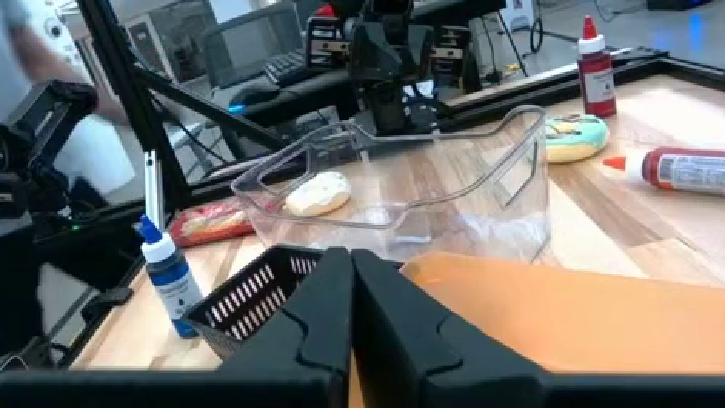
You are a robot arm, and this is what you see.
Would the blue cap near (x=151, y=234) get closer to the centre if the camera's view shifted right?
No
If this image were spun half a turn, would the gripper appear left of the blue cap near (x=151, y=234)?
Yes
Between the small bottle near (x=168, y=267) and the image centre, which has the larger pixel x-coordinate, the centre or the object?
The centre
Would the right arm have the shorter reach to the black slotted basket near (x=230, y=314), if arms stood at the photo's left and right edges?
No
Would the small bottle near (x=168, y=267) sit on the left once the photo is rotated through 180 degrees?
No
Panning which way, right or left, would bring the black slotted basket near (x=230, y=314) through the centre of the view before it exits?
Left
